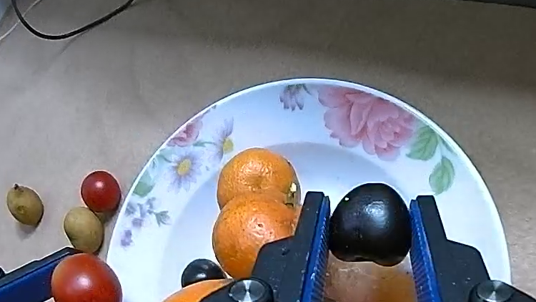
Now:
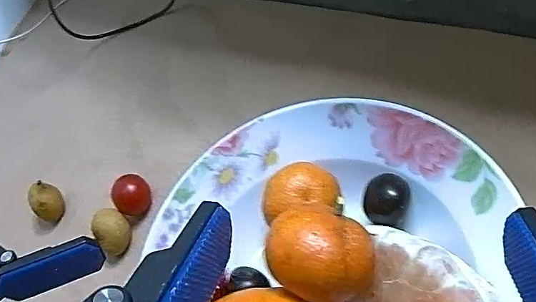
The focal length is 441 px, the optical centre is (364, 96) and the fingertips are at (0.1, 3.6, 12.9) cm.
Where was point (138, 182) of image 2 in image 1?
[106, 178]
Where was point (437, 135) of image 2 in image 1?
[390, 112]
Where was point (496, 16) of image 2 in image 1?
out of view
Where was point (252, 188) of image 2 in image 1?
[210, 177]
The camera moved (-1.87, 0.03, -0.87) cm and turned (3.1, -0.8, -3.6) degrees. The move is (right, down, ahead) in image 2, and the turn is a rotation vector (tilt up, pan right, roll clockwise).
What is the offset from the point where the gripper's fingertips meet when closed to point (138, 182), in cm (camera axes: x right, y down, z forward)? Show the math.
Same point in image 1: (106, 178)
Lens distortion: too large to triangulate
Depth by eye ~ 23.0 cm
Right of the camera ~ -13.2 cm
Down from the camera ~ 5.0 cm
Offset = (right, down, depth) - fingertips = (-13.2, 5.0, 23.0) - (0.1, 3.6, 12.9) = (-13.3, 1.4, 10.1) cm
Between the fingers? no
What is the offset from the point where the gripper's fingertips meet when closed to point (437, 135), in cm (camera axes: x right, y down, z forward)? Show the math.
Same point in image 1: (390, 112)
Lens distortion: small
With the camera's turn undone = (390, 112) rotated by (-3.1, 0.8, 3.6) degrees = (394, 138)
Shift in x = 394 - 437 = -43 px
Pixels from centre = 394 - 364 = 30 px
Depth = (focal length * move right - pixels from centre * move ahead) / shift = (441 * (-1.87) - 30 * (-0.87)) / (-43) = (-824.67 - (-26.1)) / (-43) = -798.57 / (-43) = 18.6 cm
Right of the camera = (x - centre x) * depth / focal length = (437 - 364) * 18.6 / 441 = 3.1 cm
Down from the camera = (y - centre y) * depth / focal length = (135 - 96) * 18.6 / 441 = 1.6 cm
Offset = (right, down, depth) - fingertips = (3.1, 1.6, 18.6) - (0.1, 3.6, 12.9) = (3.0, -2.0, 5.7) cm
Between the fingers? no
